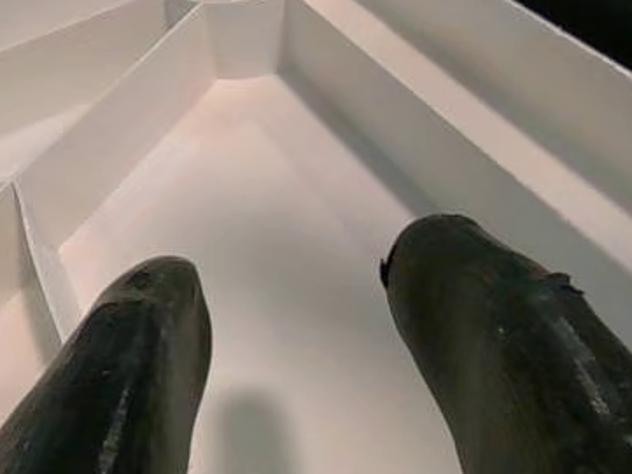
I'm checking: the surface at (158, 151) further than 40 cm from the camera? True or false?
false
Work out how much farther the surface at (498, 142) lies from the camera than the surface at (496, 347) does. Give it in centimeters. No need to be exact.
approximately 15 cm
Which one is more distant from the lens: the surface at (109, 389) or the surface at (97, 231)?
the surface at (97, 231)
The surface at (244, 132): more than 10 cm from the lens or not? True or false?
true
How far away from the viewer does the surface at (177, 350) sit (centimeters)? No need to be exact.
approximately 8 cm
